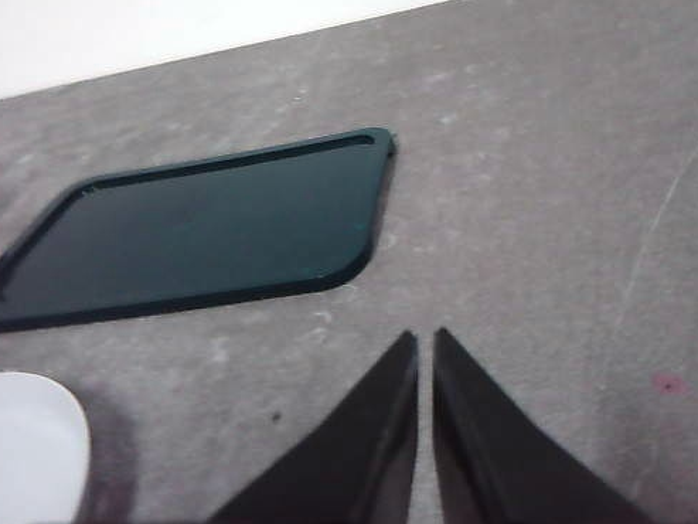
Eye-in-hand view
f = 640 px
Query: In image terms, is the grey round plate at (13, 455) left of the end effector? Yes or no?
Result: yes
Query: In image terms, is the black tray at (191, 232) left of the end effector? Yes or no?
Result: yes
Query: Along the approach direction, how far must the gripper still advance to reach the black tray at (191, 232), in centimeters? Reply in plain English.
Result: The approach-axis offset between the TCP and the black tray at (191, 232) is 27.2 centimetres.
Query: Could you estimate how far the grey round plate at (13, 455) is from the camera, in centimeters? Reply in plain English.
Result: The grey round plate at (13, 455) is at a depth of 28.7 centimetres.
